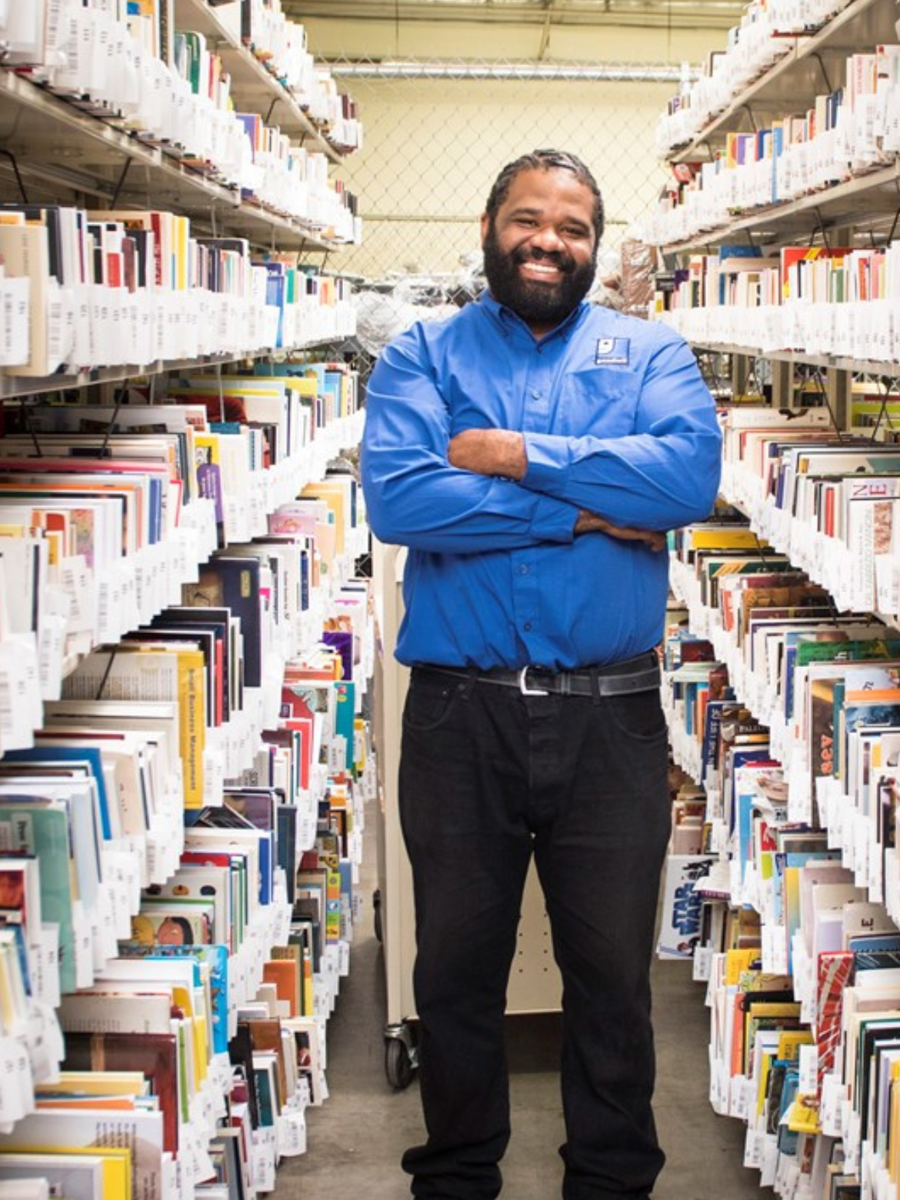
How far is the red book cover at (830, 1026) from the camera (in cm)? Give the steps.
Edges: (824, 952), (818, 1085)
Physical span ≈ 26.3 cm
Span in the image = sqrt((824 - 818)^2 + (1085 - 952)^2) = 133 px
Focal length ≈ 1590 px
Distance from the camera = focal length * physical span / span in the image = 1590 * 26.3 / 133 = 314.4 cm
